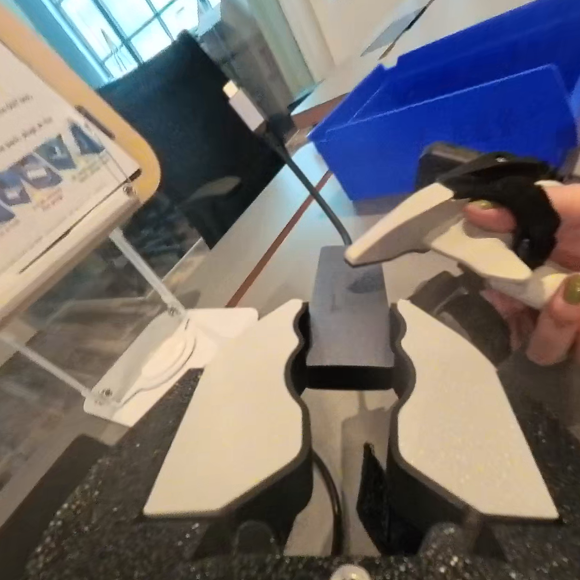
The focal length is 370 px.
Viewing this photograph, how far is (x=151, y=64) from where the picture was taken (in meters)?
1.240

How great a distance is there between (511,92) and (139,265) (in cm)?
42.8

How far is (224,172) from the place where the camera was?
1.278 metres

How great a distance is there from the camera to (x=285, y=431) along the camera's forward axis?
0.075 meters

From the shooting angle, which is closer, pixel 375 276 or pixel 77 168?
pixel 375 276

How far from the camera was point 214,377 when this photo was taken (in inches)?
3.68

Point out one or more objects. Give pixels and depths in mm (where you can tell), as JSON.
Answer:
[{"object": "blue bin", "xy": [478, 113], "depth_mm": 344}, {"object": "clear stand", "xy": [23, 194]}, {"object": "silver plug", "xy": [244, 106], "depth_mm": 173}, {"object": "grey USB hub", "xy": [347, 300], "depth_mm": 155}]

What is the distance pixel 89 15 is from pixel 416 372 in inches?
255.79

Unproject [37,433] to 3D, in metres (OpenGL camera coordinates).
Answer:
(-1.307, -0.783, -2.120)

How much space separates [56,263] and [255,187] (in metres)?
1.004

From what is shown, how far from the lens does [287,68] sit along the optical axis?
4091mm

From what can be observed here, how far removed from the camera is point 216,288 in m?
0.559

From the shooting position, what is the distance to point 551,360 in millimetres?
169

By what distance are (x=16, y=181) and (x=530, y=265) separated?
424mm

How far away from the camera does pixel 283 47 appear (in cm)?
401.1

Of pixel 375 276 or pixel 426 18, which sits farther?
pixel 426 18

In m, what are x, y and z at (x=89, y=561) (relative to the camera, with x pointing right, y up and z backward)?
(-0.030, -0.041, -0.057)
